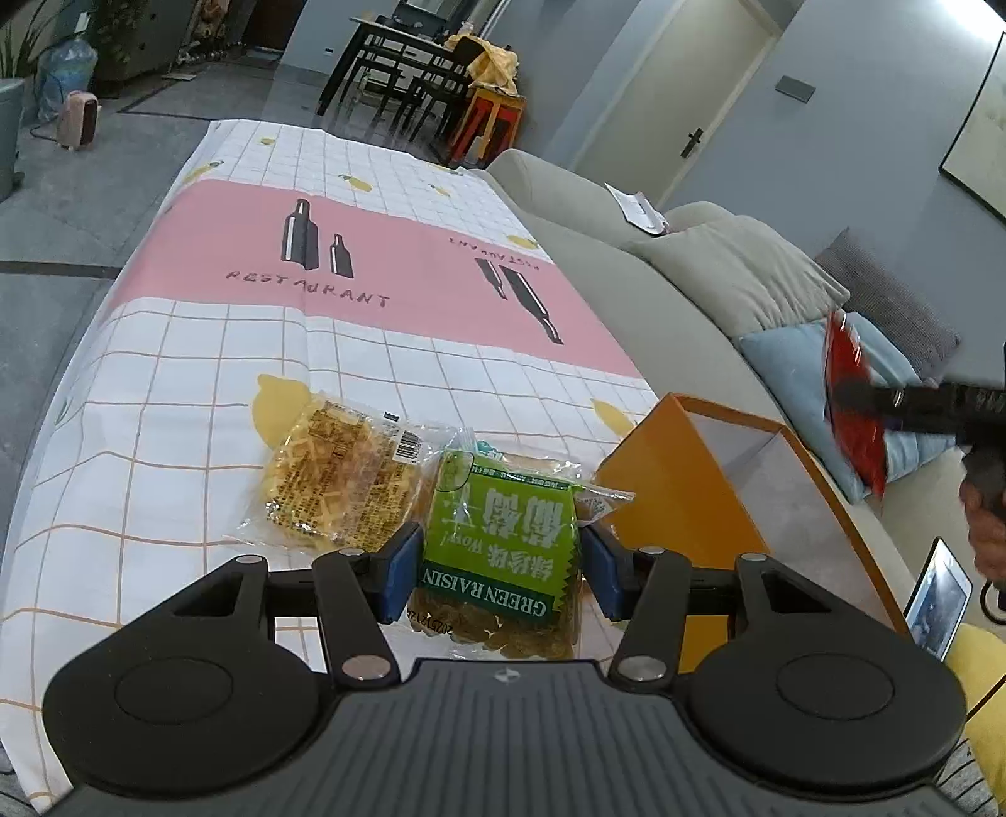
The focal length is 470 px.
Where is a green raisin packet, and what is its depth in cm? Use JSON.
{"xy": [497, 553], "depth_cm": 12.4}
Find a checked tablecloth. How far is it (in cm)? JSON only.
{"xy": [188, 389], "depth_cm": 24.9}
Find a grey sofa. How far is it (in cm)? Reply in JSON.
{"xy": [597, 207], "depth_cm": 111.1}
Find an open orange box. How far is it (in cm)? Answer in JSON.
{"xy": [678, 489], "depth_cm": 29.1}
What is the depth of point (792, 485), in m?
0.395
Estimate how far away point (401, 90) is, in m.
3.028
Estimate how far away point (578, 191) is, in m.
1.093
